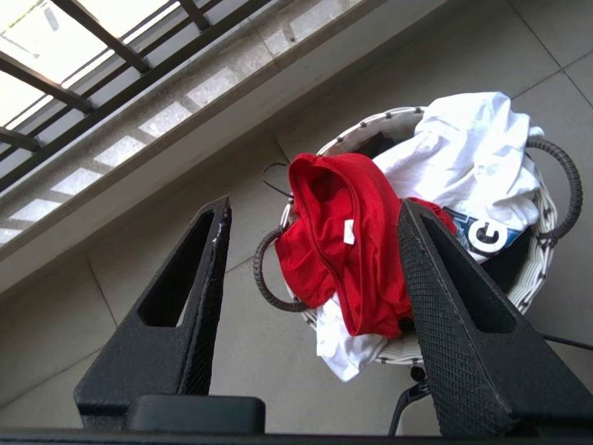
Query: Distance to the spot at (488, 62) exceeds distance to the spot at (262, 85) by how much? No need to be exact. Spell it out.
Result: Fifteen centimetres.
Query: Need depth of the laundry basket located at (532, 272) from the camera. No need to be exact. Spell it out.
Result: Fifty-five centimetres.
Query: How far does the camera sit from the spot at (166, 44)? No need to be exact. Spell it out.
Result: Seventy-one centimetres.
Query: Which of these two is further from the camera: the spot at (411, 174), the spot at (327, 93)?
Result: The spot at (327, 93).
